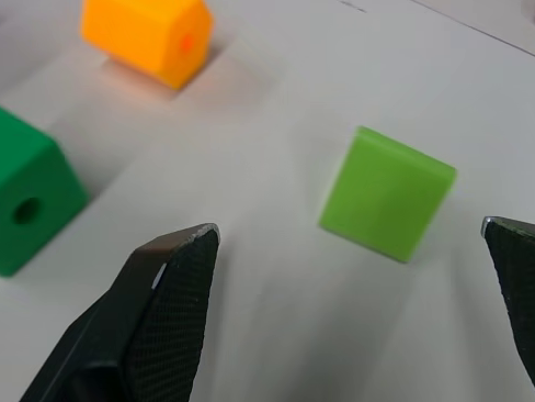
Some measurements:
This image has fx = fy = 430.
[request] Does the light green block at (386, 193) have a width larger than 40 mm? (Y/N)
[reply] N.
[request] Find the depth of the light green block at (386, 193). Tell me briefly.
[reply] The range from the camera to the light green block at (386, 193) is 11.1 cm.
